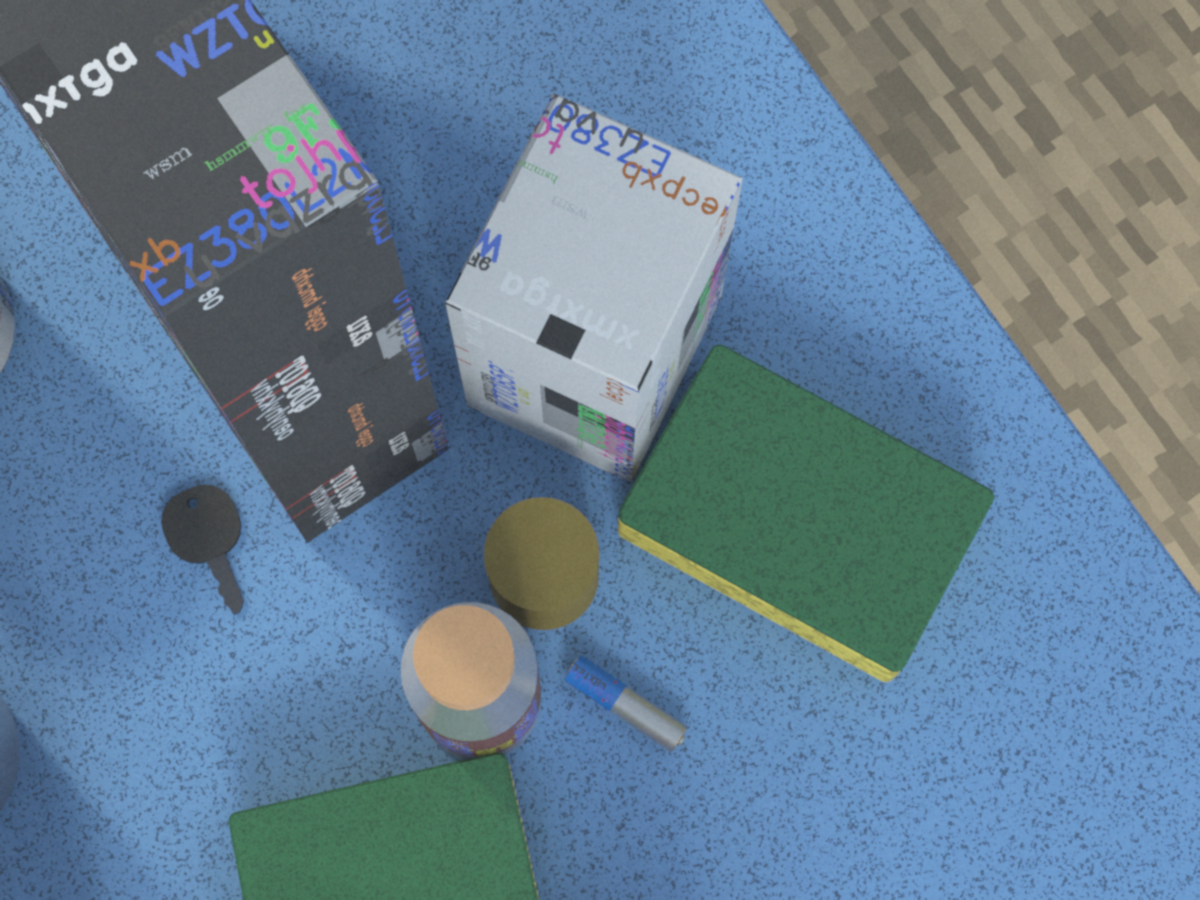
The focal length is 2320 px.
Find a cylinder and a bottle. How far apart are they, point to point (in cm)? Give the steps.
Cylinder: at (542, 563), depth ~ 76.3 cm
Bottle: at (472, 679), depth ~ 69.1 cm
Offset across the image ~ 3.6 cm
Depth offset = 76.3 - 69.1 = 7.2 cm
Distance = sqrt(offset across the image**2 + depth offset**2) = sqrt(3.6**2 + 7.2**2) = 8.0 cm
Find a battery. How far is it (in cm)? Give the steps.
Position in the image: (626, 703)
Edge pixels: (571, 667), (682, 741)
Size in the image = sqrt((682 - 571)**2 + (741 - 667)**2) = 133 px
Real size ~ 4.5 cm
Depth = focal length * real size / size in the image = 2320 * 4.5 / 133 = 78.5 cm
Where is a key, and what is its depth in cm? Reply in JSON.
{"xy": [206, 535], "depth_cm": 80.3}
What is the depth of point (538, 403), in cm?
76.2
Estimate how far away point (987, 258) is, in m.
1.709
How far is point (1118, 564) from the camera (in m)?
0.805
